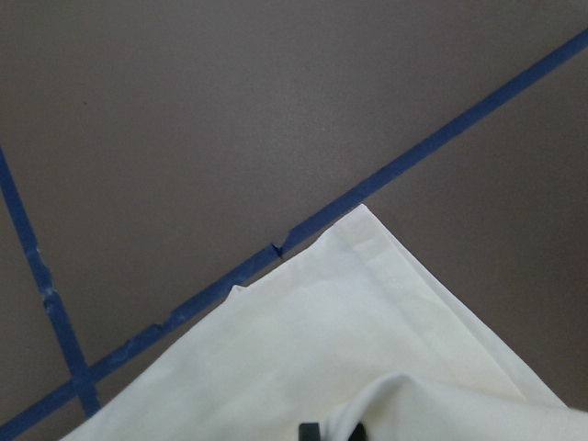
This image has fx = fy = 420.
Depth of the surface at (208, 95) from the viewer?
A: 65.1cm B: 139.9cm C: 30.3cm D: 14.1cm
C
How big is the depth gap between the surface at (74, 151) and the surface at (348, 344)?
A: 20.0cm B: 9.2cm C: 4.2cm D: 1.9cm
B
Which has the larger depth value, the surface at (98, 133) or the surface at (464, 239)?
A: the surface at (98, 133) B: the surface at (464, 239)
A
i need the depth for the surface at (179, 117)
A: 48.1cm B: 29.8cm C: 18.5cm
B
